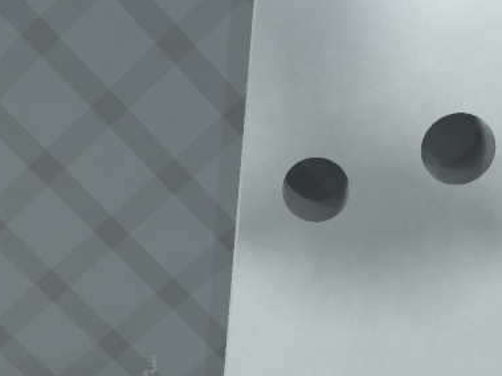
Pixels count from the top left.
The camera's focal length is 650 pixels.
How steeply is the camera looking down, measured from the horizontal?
73°
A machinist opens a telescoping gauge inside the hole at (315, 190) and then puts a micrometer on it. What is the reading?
12 millimeters
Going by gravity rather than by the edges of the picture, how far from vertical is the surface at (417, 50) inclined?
90°
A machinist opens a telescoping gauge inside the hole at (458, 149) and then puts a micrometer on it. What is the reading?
12 millimeters
